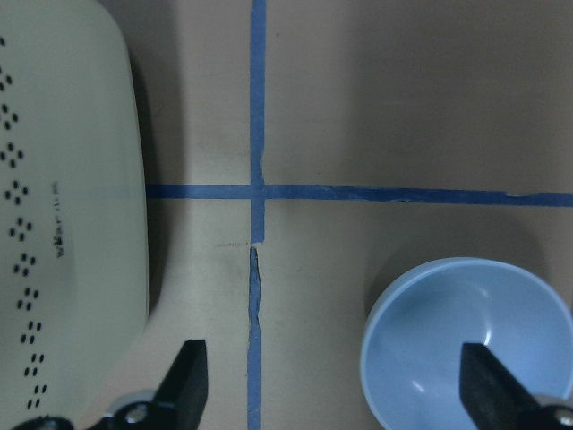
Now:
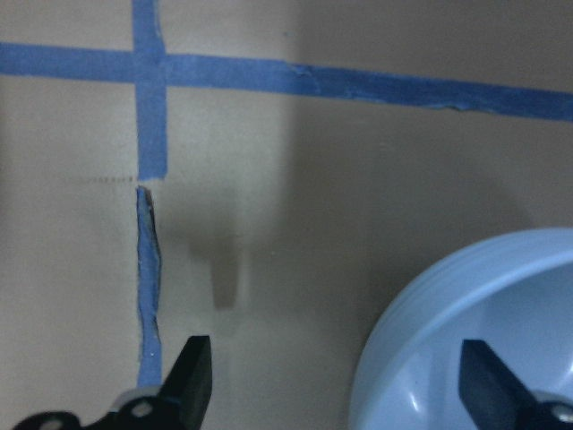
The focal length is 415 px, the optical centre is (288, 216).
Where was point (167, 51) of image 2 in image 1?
[265, 184]
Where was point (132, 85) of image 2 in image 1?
[249, 199]
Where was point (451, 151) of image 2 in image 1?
[405, 221]
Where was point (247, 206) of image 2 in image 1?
[303, 254]
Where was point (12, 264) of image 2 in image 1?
[187, 289]
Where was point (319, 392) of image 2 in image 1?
[347, 359]
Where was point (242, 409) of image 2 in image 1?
[304, 370]
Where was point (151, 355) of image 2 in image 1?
[254, 337]
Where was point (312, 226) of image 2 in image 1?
[337, 263]
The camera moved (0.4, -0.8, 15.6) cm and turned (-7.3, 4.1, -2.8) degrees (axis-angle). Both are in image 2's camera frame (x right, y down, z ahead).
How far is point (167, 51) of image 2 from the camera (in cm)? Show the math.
Match in image 1: (265, 184)
Lens distortion: small
Corrected for the turn = (265, 184) rotated by (7.3, -4.1, 2.8) degrees = (237, 128)
Disparity in y = 128 - 51 = 77 px
Pixels from centre = 128 - 216 = -88 px
Depth = (focal length * move down - pixels from centre * move ahead) / disparity = (415 * (-0.8) - (-88) * 15.6) / 77 = (-332 - (-1372.8)) / 77 = 1040.8 / 77 = 13.5 cm
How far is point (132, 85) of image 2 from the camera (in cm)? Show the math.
Match in image 1: (249, 199)
Lens distortion: small
Corrected for the turn = (249, 199) rotated by (7.3, -4.1, 2.8) degrees = (220, 142)
Disparity in x = 220 - 132 = 88 px
Pixels from centre = 220 - 288 = -68 px
Depth = (focal length * move right - pixels from centre * move ahead) / disparity = (415 * 0.4 - (-68) * 15.6) / 88 = (166 - (-1060.8)) / 88 = 1226.8 / 88 = 13.9 cm
